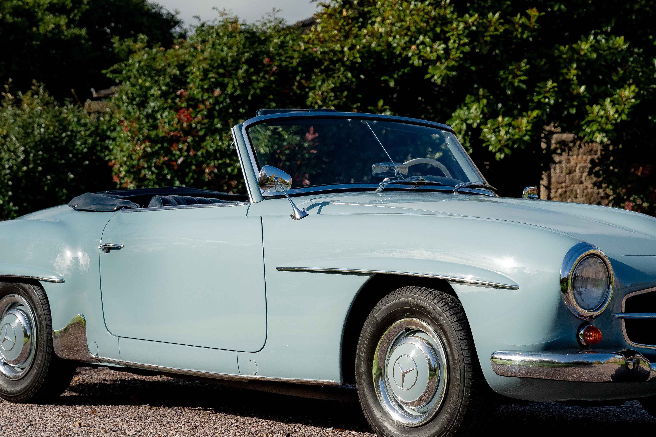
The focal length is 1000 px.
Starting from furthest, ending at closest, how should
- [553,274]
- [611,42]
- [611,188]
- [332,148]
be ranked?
[611,188]
[611,42]
[332,148]
[553,274]

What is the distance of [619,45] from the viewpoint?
532 inches

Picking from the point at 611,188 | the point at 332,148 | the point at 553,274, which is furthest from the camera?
the point at 611,188

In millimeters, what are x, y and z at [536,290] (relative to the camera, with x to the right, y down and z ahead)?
(772, 266, 3674)

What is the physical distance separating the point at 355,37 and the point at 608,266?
35.5 feet

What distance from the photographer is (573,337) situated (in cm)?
369

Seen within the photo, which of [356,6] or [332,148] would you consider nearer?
[332,148]

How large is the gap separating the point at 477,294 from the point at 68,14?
121ft

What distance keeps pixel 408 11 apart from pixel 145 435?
984 centimetres

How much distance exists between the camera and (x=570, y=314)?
368 cm

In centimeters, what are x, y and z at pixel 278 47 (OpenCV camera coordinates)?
(-71, -248, 1452)

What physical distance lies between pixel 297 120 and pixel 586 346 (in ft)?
7.08

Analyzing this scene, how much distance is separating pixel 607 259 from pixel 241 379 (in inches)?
72.6

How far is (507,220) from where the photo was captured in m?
4.14

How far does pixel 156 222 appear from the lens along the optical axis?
5.20 m

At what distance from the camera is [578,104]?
44.9 feet

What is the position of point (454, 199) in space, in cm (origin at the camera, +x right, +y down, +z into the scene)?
(61, -9, 477)

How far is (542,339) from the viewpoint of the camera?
3679 mm

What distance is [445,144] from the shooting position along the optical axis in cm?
554

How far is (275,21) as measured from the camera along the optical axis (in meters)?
14.9

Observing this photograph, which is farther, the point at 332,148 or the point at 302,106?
the point at 302,106

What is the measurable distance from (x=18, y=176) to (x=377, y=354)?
51.9ft

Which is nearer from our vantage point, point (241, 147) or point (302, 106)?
point (241, 147)
